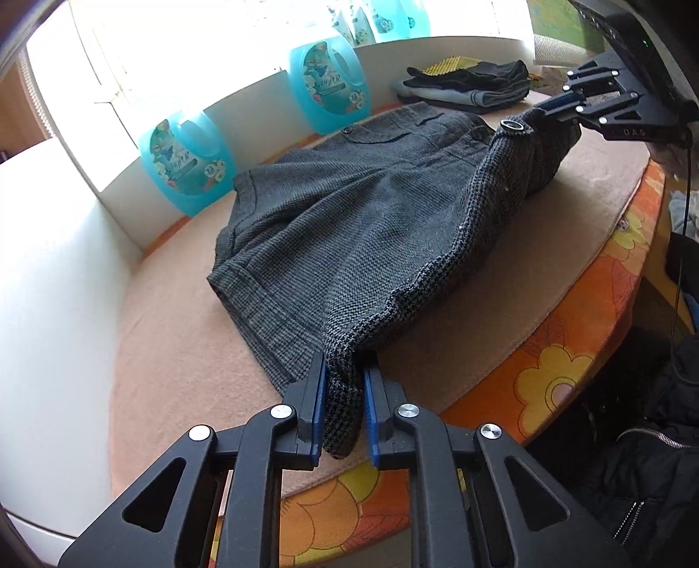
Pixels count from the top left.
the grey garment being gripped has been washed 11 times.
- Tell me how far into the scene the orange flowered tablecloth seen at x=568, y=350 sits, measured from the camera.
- ~129 mm.
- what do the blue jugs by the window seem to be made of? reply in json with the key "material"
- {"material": "plastic"}
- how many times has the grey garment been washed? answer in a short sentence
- it's been washed 11 times.
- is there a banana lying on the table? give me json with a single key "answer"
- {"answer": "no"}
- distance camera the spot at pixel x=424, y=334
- ~174 mm.
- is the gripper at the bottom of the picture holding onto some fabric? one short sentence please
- yes, its jaws are pinching the edge of a dark grey garment.
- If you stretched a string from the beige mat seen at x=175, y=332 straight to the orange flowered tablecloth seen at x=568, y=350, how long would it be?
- ~373 mm.
